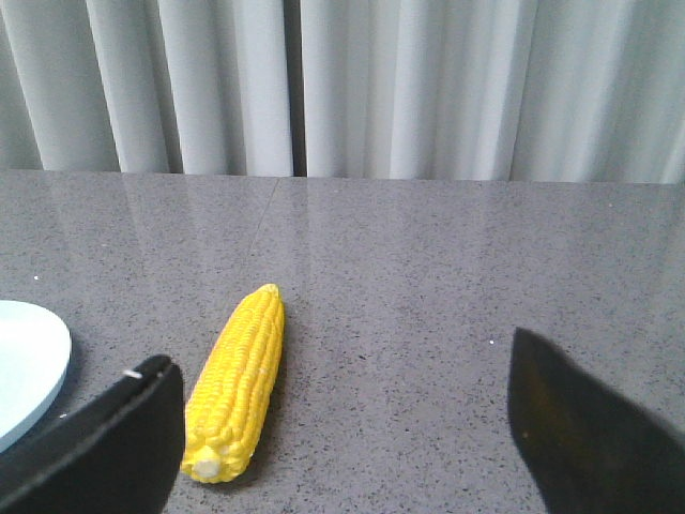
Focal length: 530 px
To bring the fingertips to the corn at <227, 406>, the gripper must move 6.8cm left, 12.3cm down and 15.4cm forward.
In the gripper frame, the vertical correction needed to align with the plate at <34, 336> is 14.5cm down.
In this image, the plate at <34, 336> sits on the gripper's left.
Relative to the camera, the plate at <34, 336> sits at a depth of 42.0cm.
